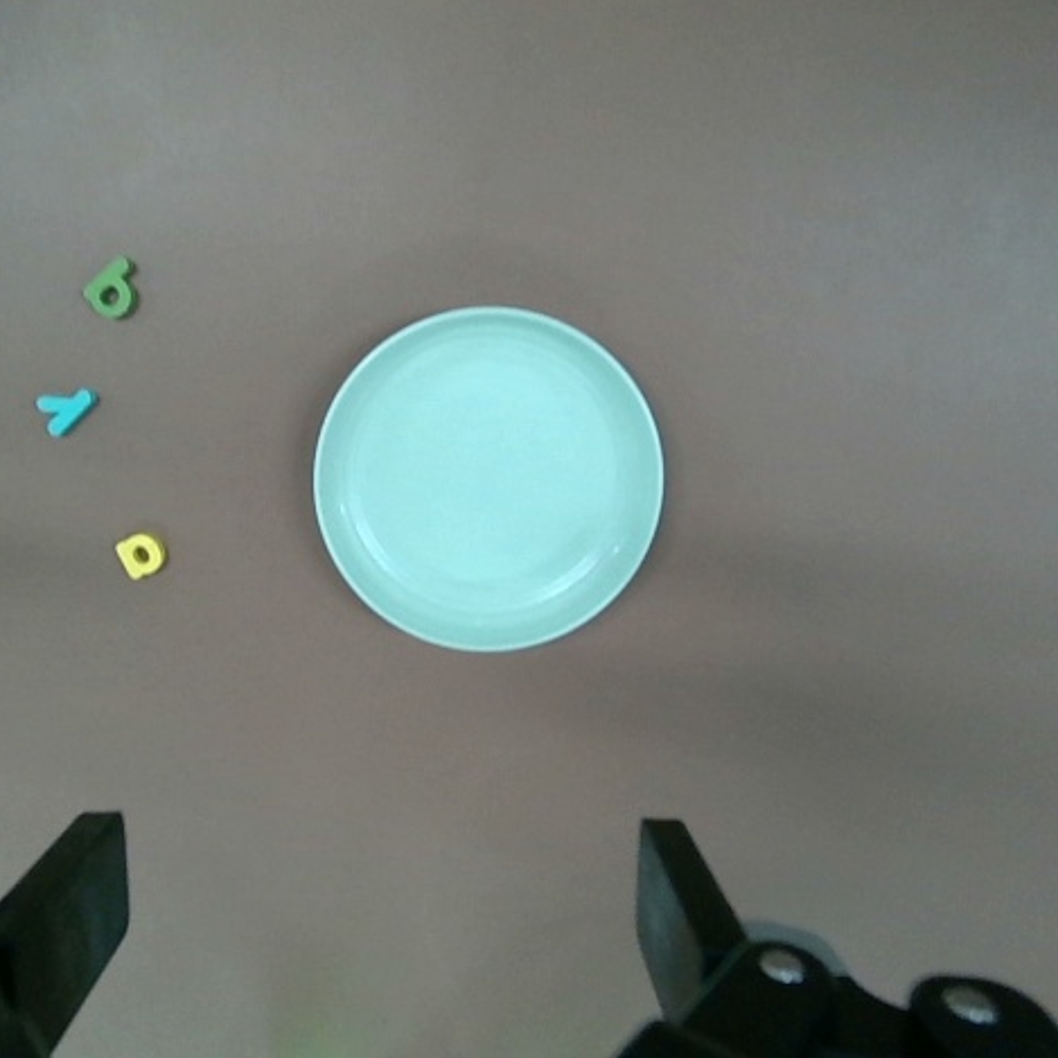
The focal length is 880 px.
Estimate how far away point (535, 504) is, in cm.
51.8
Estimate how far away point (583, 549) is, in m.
0.522
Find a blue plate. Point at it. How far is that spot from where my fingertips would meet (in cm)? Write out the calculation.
Where the fingertips would meet: pixel (390, 838), depth ≈ 16.4 cm
Blue plate: pixel (490, 470), depth ≈ 51.5 cm
Ahead = object depth - fingertip depth = 51.5 - 16.4 = 35.1 cm
Right of the fingertips ≈ 3.6 cm
Down from the fingertips ≈ -8.9 cm
Distance = √(ahead² + right² + down²) = √(35.1² + 3.6² + (-8.9)²) = 36.4 cm
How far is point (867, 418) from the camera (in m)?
0.506
